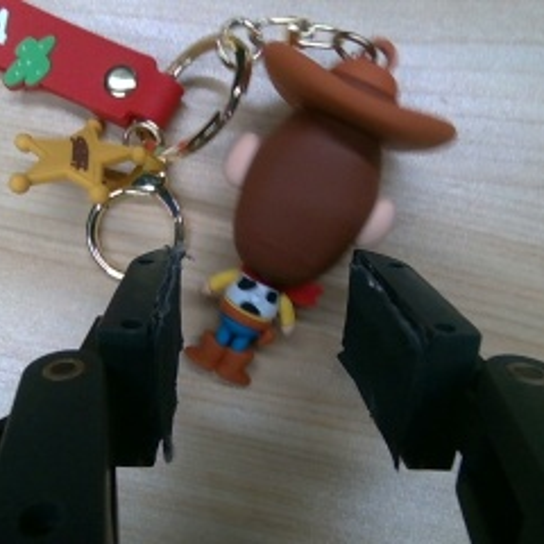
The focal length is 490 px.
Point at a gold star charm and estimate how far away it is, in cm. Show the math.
Position in the image: (78, 157)
Opposite edges: (32, 153), (160, 170)
Size in pixels = √((160 - 32)² + (170 - 153)²) = 129 px
Physical size ≈ 2.8 cm
Distance = focal length × physical size / size in pixels = 490 × 2.8 / 129 = 10.6 cm
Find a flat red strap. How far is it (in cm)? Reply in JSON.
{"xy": [82, 66], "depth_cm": 11.3}
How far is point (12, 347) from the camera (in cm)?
11.9
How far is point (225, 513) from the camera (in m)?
0.116
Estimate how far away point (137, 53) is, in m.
0.114
